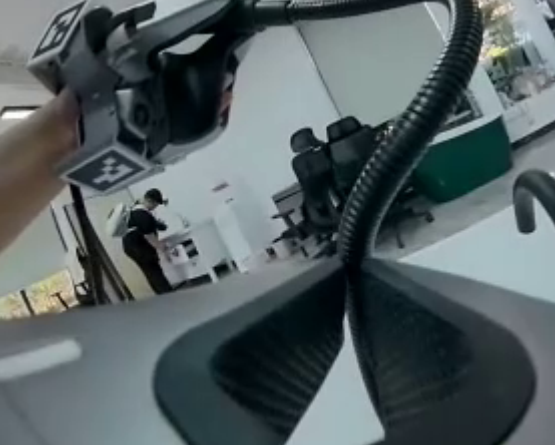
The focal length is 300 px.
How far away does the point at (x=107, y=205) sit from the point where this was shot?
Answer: 14.8 ft
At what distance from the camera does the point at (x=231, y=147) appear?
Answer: 13.0 ft
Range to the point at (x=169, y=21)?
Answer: 0.6 ft
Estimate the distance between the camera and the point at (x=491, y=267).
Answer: 2.4 ft
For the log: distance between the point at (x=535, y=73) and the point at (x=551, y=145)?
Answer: 3.2 ft
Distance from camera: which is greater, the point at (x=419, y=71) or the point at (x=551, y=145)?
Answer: The point at (x=419, y=71)
